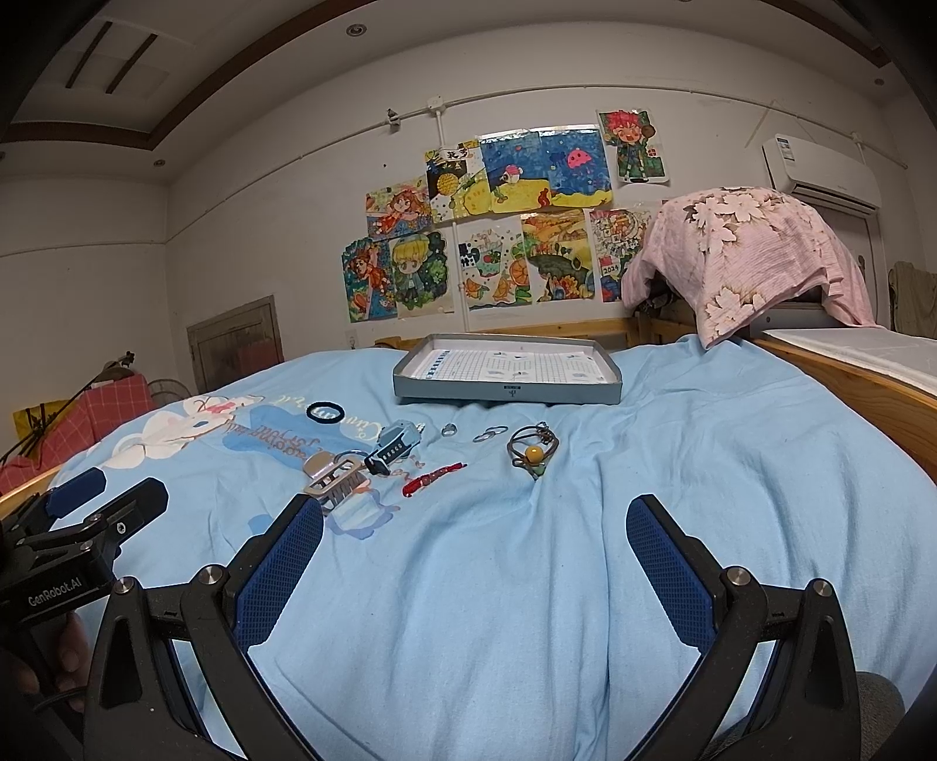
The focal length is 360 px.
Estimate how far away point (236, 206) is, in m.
1.566
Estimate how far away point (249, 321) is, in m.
1.726
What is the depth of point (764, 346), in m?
0.465
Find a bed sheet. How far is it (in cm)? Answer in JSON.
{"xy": [489, 614], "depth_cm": 18.2}
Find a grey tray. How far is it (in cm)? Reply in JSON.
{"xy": [607, 392], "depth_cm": 49.4}
